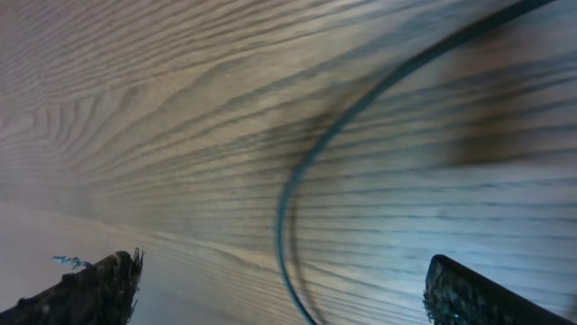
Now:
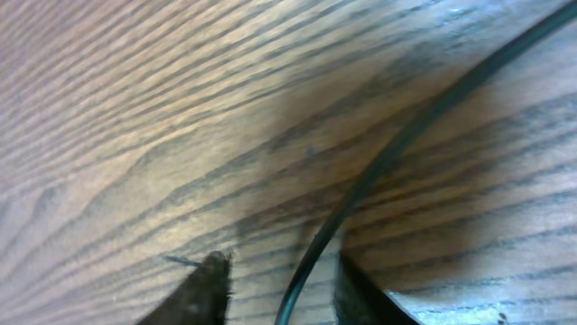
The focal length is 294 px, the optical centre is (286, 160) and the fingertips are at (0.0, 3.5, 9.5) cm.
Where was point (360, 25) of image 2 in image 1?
out of view
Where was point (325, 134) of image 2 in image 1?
[346, 70]
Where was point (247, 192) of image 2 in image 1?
[283, 107]
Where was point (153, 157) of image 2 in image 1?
[216, 72]
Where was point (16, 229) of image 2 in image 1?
[106, 116]
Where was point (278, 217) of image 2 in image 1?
[303, 127]
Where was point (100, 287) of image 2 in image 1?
[167, 166]
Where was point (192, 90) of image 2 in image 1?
[252, 23]
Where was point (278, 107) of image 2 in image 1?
[315, 46]
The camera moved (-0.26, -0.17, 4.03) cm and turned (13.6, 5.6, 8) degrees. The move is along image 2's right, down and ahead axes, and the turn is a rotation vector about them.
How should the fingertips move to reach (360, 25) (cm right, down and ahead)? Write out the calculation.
In image 1: out of view, so can't triangulate
Depth by eye ≈ 8.1 cm
Right of the camera = (x − centre x) × depth / focal length = (360 − 286) × 8.1 / 294 = 2.0 cm
Down from the camera = (y − centre y) × depth / focal length = (25 − 160) × 8.1 / 294 = -3.7 cm
Offset = (right, down, depth) − fingertips = (2.0, -3.7, 8.1) − (0.0, 3.5, 9.5) = (2.0, -7.2, -1.4) cm
Between the fingers? no
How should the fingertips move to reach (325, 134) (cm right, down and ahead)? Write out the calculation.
In image 1: (346, 70)
Lens distortion: small
Corrected for the turn = (346, 70) rotated by (-13.6, -5.6, -8) degrees = (307, 138)
Parallax in x = 307 − 325 = -18 px
Pixels from centre = 307 − 286 = 21 px
Depth = (focal length × move right − pixels from centre × move ahead) / parallax = (294 × (-0.26) − 21 × 4.03) / (-18) = (-76.44 − 84.63) / (-18) = -161.07 / (-18) = 8.9 cm
Right of the camera = (x − centre x) × depth / focal length = (325 − 286) × 8.9 / 294 = 1.2 cm
Down from the camera = (y − centre y) × depth / focal length = (134 − 160) × 8.9 / 294 = -0.8 cm
Offset = (right, down, depth) − fingertips = (1.2, -0.8, 8.9) − (0.0, 3.5, 9.5) = (1.2, -4.3, -0.6) cm
Between the fingers? no
